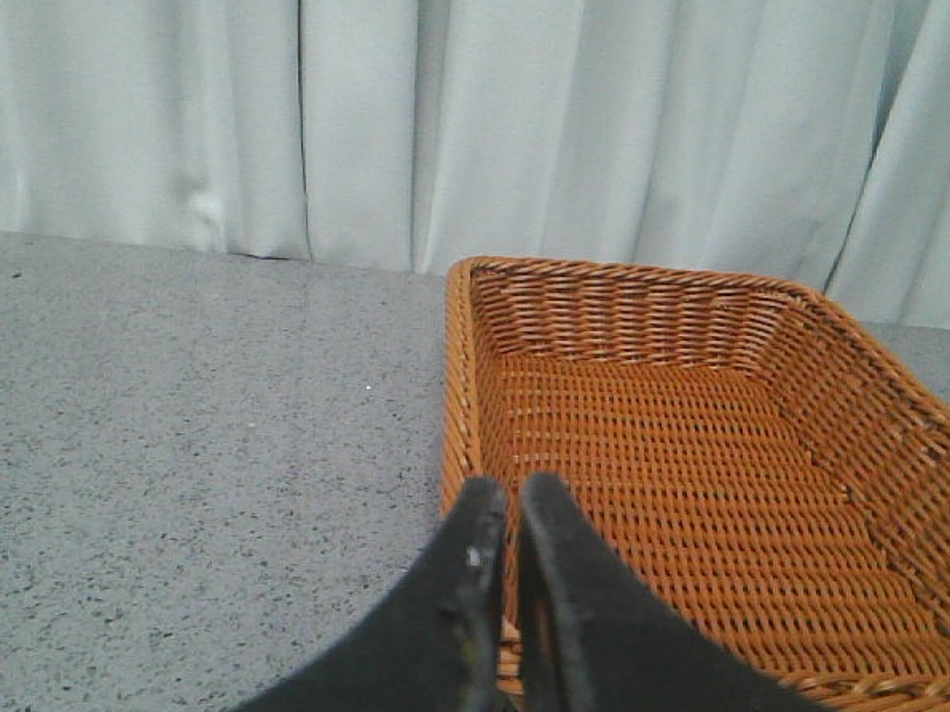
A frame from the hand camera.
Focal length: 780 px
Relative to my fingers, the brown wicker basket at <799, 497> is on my right.
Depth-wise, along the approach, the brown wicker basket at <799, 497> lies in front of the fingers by 0.24 metres.
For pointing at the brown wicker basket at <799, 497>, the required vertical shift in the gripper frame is down.
